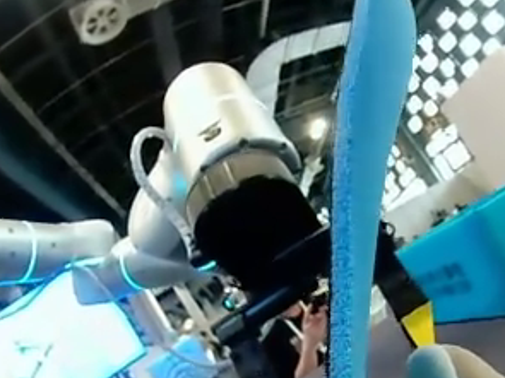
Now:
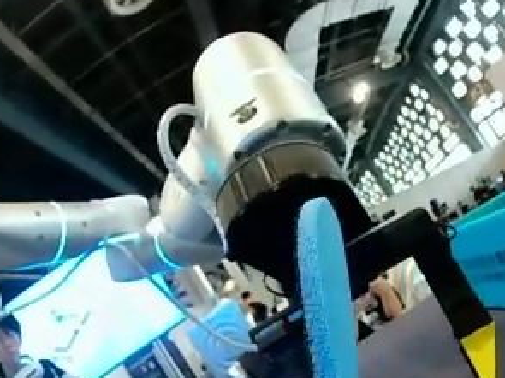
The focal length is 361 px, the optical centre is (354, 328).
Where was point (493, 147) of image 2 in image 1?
[448, 181]
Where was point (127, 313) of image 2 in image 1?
[88, 347]
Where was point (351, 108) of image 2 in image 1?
[309, 145]
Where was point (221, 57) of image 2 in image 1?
[189, 84]
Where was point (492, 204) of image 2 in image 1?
[441, 225]
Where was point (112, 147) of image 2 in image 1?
[74, 181]
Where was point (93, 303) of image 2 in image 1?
[56, 334]
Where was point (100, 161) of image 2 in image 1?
[62, 194]
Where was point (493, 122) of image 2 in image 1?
[448, 155]
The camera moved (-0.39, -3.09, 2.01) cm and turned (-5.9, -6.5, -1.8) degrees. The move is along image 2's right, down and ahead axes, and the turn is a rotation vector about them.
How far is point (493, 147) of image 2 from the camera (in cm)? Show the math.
Match in image 1: (448, 181)
Lens distortion: too large to triangulate
Depth ~ 603.8 cm
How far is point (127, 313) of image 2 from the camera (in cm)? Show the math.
Match in image 1: (88, 347)
Lens distortion: too large to triangulate
Depth ~ 162.0 cm
